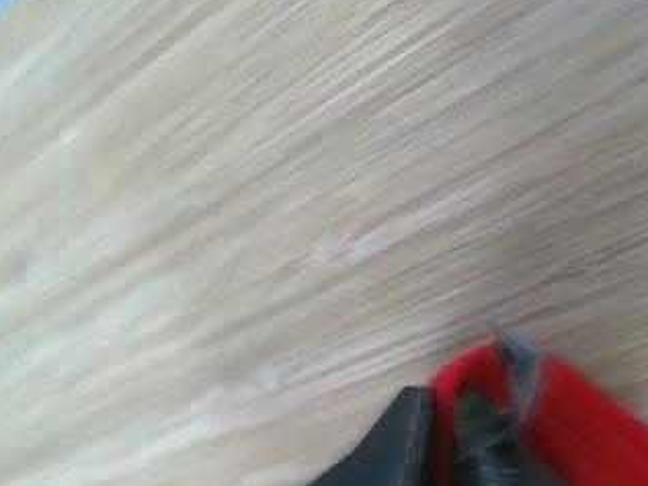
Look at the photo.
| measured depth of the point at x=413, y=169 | 15.1 cm |
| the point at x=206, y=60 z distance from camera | 17.4 cm |
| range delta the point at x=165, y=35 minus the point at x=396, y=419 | 5.2 cm |
